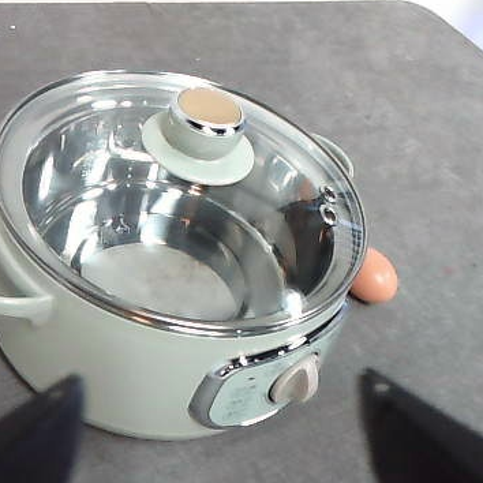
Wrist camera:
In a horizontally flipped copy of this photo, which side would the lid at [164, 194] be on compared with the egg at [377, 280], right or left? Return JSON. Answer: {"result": "right"}
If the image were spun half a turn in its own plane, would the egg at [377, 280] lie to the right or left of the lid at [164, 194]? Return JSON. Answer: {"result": "left"}
